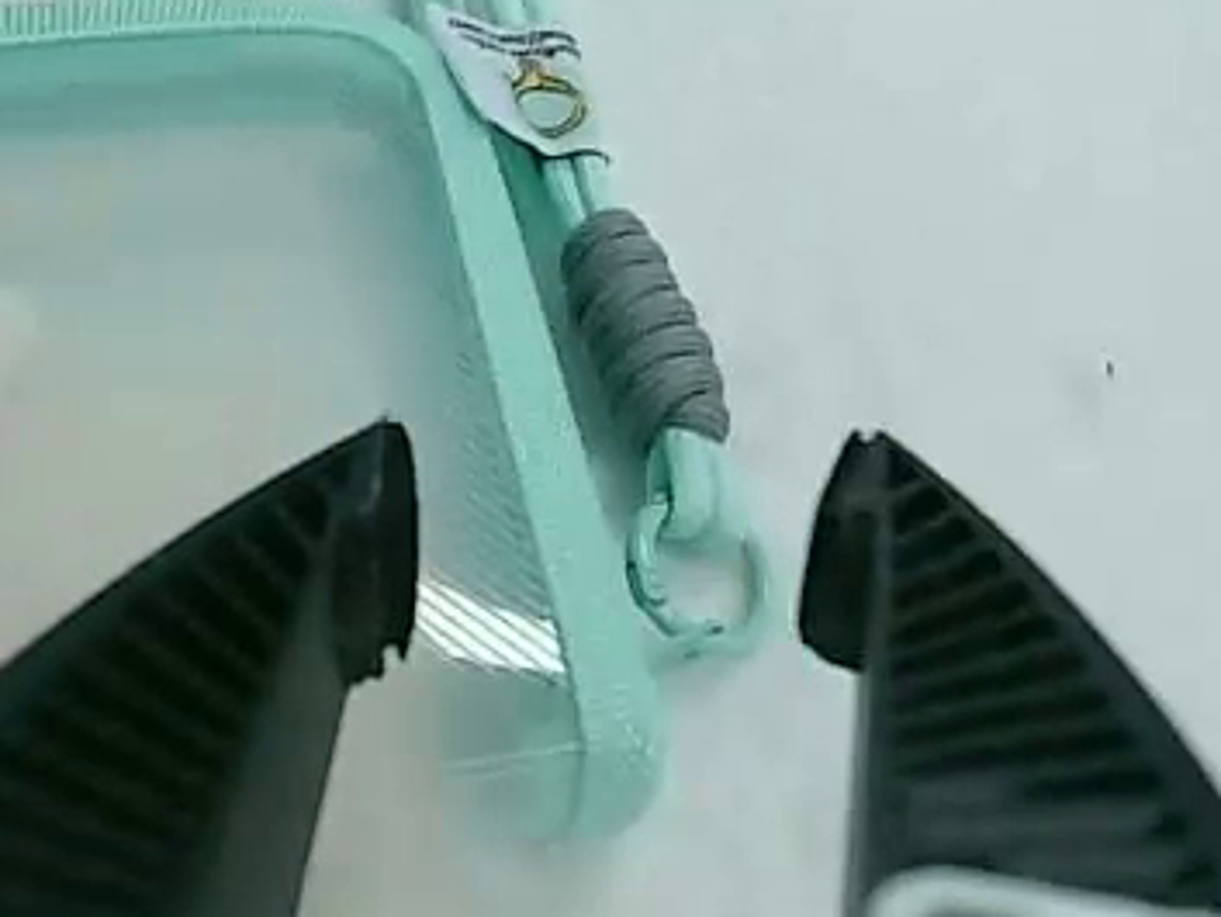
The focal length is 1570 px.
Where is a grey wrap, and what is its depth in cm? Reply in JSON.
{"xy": [641, 327], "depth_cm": 21.3}
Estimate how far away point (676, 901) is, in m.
0.184
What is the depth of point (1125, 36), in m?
0.260
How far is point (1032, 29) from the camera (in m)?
0.261
